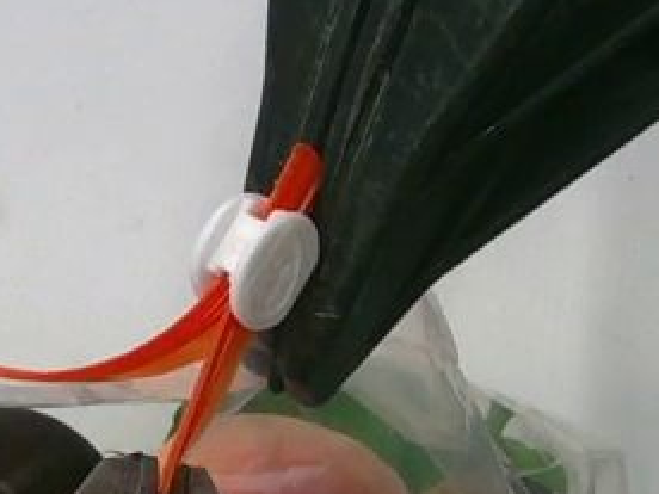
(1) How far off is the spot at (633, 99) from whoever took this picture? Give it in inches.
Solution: 6.4
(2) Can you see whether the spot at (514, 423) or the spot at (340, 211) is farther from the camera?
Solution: spot at (514, 423)
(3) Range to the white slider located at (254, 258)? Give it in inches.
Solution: 5.1
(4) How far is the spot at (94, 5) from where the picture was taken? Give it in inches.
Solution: 22.6
